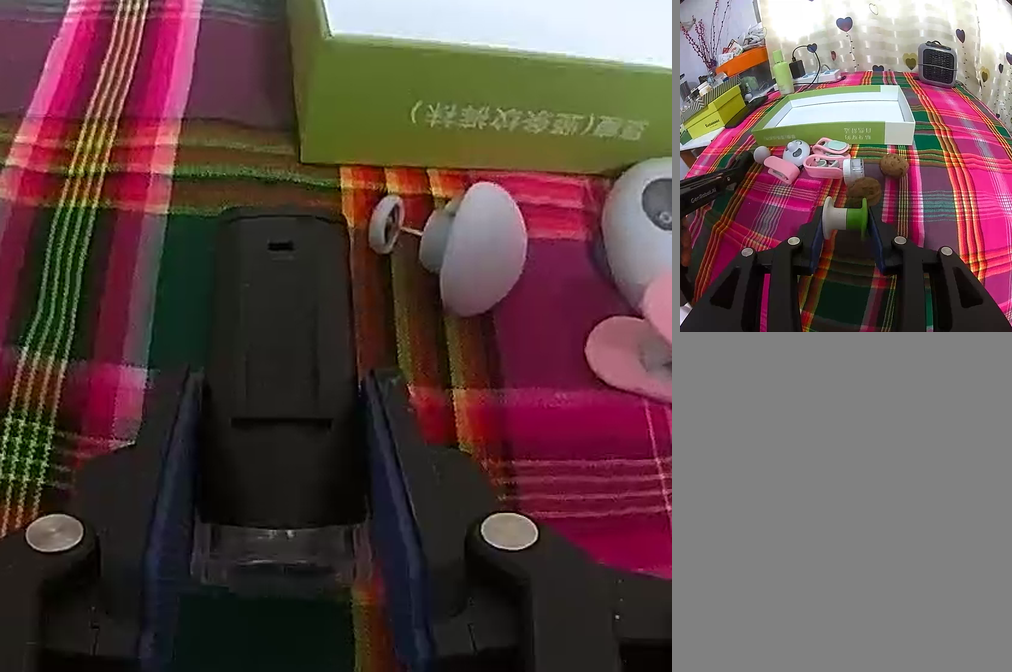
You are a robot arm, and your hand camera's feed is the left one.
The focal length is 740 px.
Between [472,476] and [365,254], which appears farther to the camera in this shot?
[365,254]

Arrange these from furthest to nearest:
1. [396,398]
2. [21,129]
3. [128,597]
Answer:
1. [21,129]
2. [396,398]
3. [128,597]

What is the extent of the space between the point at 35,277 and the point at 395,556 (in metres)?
0.09

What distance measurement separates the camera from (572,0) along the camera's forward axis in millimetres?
216

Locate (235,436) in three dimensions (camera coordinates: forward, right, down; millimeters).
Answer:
(113, -15, 16)

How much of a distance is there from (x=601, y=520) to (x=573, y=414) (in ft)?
0.07

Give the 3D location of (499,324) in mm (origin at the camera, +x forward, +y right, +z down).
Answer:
(150, 33, -2)

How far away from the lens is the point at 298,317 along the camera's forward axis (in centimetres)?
12.3

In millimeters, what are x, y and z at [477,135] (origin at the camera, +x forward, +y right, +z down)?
(160, 32, -44)

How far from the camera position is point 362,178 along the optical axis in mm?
163

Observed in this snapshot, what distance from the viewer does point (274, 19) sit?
0.19m

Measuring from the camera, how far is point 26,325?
0.13 meters

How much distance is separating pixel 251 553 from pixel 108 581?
0.03 meters

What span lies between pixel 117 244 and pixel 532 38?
13.6cm

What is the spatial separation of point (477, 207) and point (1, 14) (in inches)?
5.65

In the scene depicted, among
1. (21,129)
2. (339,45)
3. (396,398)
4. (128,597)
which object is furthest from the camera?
(21,129)

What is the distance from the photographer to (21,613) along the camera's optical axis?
69 millimetres

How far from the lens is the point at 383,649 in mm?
115

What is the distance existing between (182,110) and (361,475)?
0.10m

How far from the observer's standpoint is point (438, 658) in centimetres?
7.2

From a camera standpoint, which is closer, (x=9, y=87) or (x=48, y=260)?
(x=48, y=260)

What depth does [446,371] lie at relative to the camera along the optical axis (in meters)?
0.14

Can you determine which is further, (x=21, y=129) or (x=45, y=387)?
(x=21, y=129)
